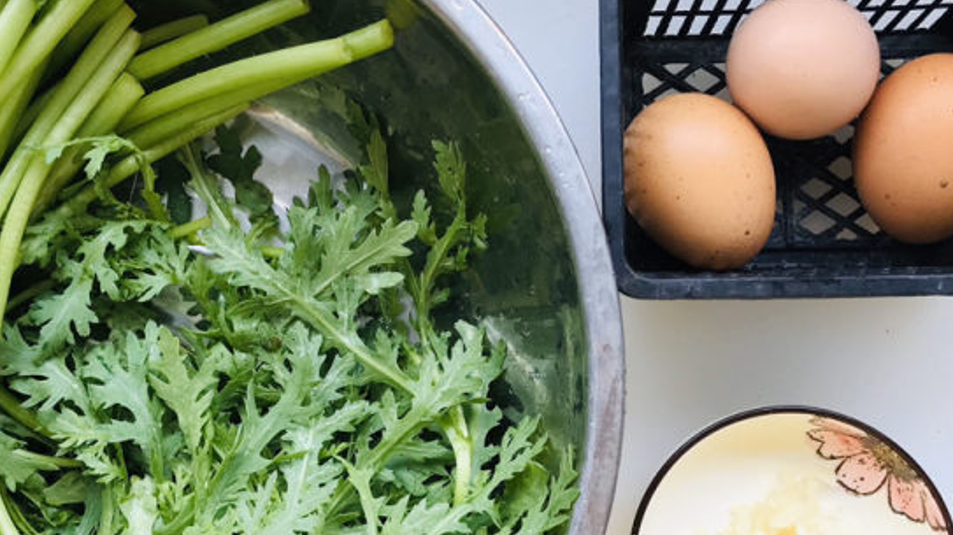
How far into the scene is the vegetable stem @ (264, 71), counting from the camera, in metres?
0.43 m
